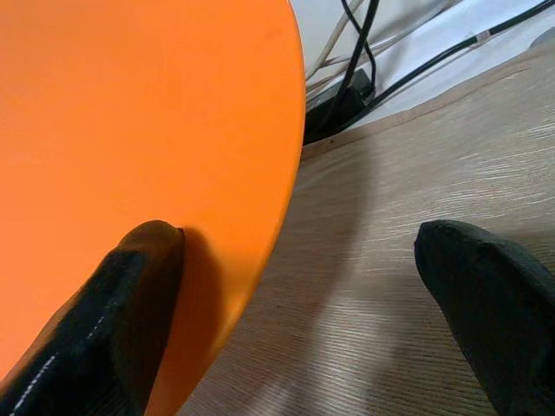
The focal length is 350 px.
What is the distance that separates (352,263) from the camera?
16.3 centimetres

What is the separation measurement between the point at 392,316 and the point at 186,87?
10.8cm

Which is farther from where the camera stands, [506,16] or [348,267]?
[506,16]

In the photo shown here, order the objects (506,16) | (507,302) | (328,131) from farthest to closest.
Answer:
(328,131) > (506,16) > (507,302)

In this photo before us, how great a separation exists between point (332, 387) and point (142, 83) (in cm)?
12.7

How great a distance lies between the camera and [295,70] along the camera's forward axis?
10.8 centimetres

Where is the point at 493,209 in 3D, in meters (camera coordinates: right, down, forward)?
(0.082, 0.002, 0.131)

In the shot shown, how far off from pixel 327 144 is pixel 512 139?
18.3 cm

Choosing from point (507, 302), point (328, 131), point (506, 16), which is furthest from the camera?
point (328, 131)

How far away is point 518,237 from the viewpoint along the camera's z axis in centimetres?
11.5

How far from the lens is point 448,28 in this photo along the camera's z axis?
12.26 inches

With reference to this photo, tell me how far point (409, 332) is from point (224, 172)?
79 mm

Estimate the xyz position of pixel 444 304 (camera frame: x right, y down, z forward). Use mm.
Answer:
(42, 25, 87)

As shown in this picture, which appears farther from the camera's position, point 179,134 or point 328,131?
point 328,131

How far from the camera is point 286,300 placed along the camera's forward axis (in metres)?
0.17

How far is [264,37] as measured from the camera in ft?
0.37

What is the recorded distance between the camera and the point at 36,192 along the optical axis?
0.401 ft

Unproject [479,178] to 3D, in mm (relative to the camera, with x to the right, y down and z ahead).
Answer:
(87, -11, 149)

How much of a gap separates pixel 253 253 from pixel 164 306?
0.03m

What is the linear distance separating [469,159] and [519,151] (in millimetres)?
22

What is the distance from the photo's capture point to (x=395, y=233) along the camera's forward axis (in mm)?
159

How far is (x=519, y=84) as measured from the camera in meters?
0.19

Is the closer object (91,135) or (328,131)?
(91,135)
